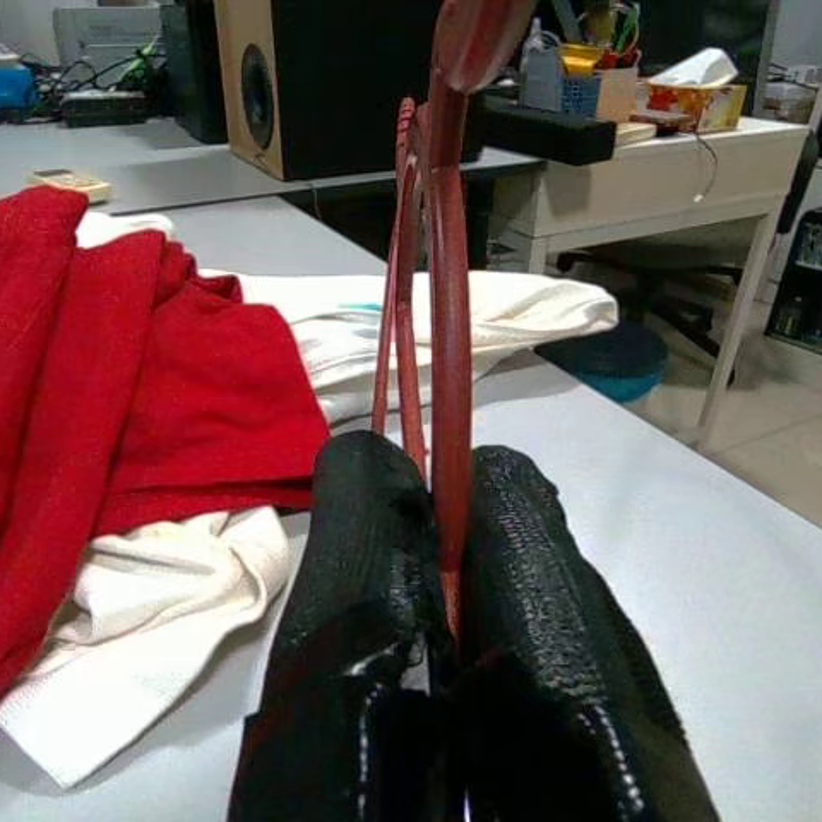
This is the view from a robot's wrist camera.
Question: What's the camera's distance to the red fabric in millimetres? Tell me briefly.
Answer: I'd say 260 millimetres.

Question: how long is the white garment at (x=165, y=589)
Report lengths in millimetres. Tell me briefly.
Answer: 103 millimetres, roughly.

